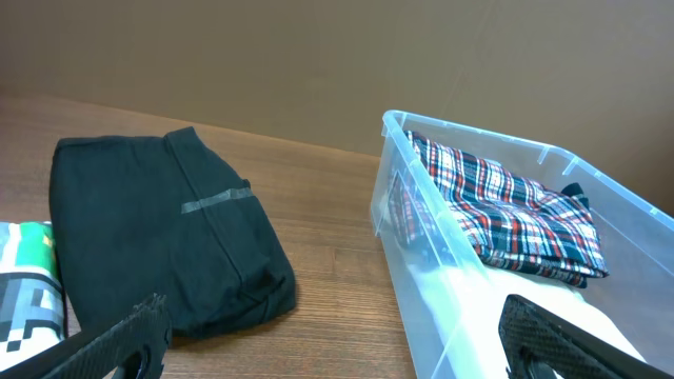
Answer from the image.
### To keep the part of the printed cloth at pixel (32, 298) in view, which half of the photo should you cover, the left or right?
Right.

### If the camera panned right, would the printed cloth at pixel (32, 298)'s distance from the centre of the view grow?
Yes.

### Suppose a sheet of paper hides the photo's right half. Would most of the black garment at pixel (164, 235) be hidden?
No.

